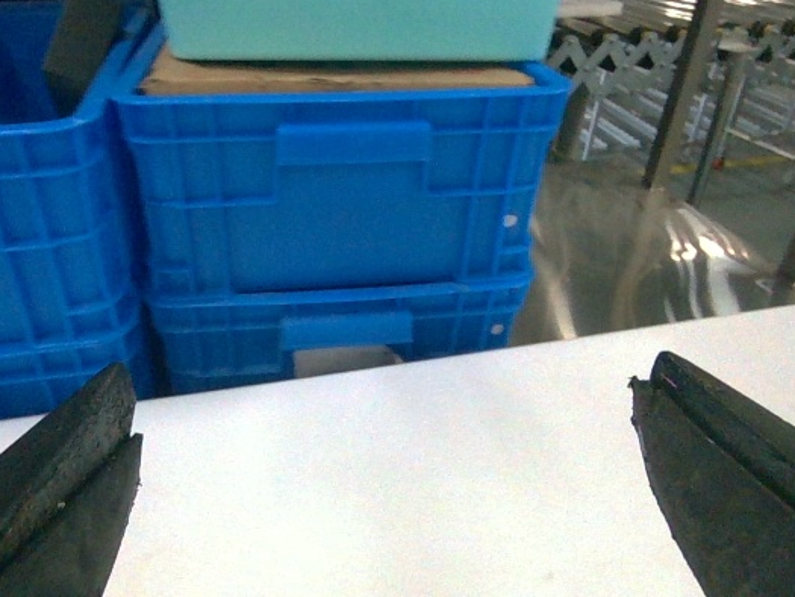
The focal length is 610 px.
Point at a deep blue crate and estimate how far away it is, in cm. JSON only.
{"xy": [335, 188], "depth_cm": 43.5}
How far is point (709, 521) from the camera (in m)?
0.086
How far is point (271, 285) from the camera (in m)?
0.470
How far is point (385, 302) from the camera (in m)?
0.490
